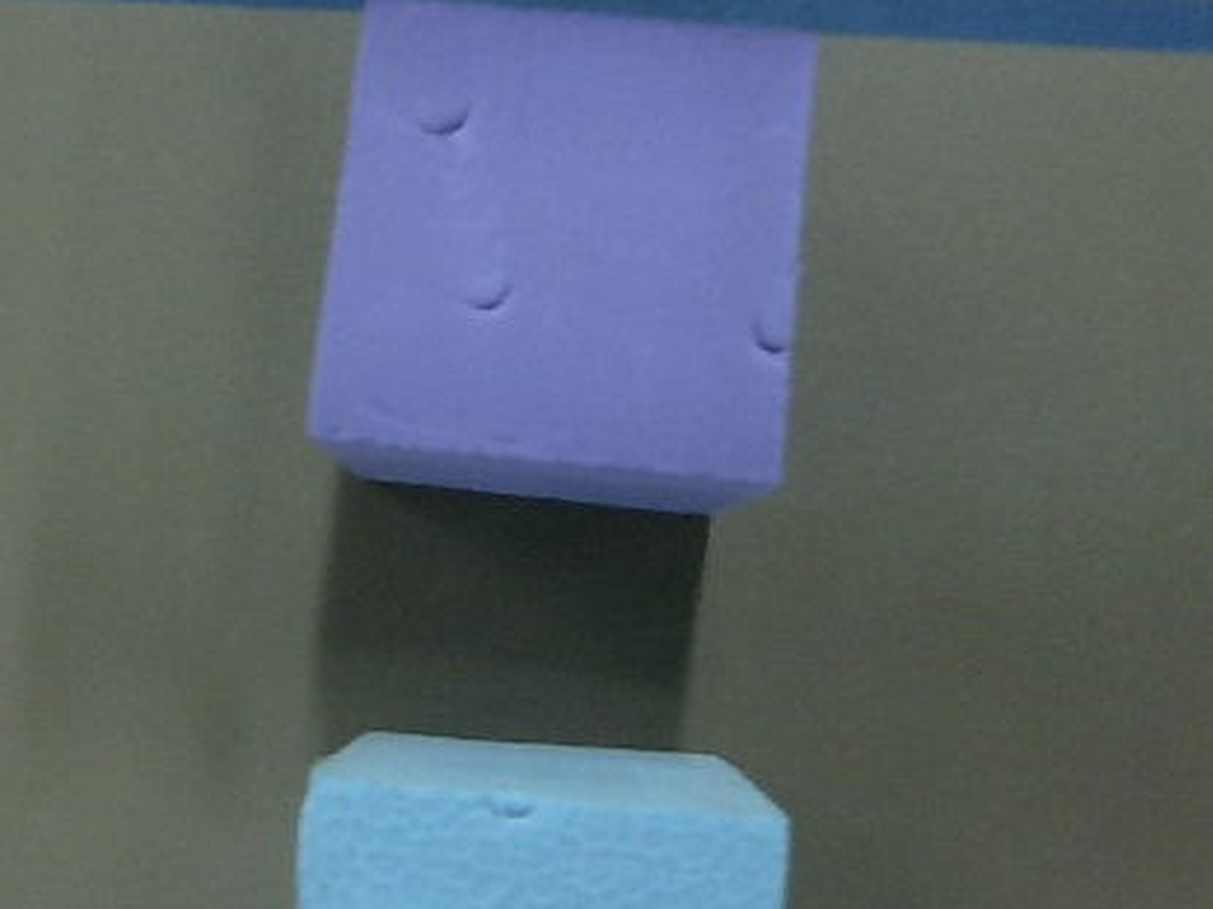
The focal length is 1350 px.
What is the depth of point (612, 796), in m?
0.17
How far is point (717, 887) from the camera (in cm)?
16.0
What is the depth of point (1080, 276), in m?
0.23
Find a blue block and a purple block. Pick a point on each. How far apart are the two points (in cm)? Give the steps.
Blue block: pixel (518, 907), depth ≈ 16.1 cm
Purple block: pixel (556, 314), depth ≈ 17.1 cm
Difference in the image plane ≈ 7.2 cm
Depth difference = 17.1 - 16.1 = 1.0 cm
Distance = √(difference in the image plane² + depth difference²) = √(7.2² + 1.0²) = 7.3 cm
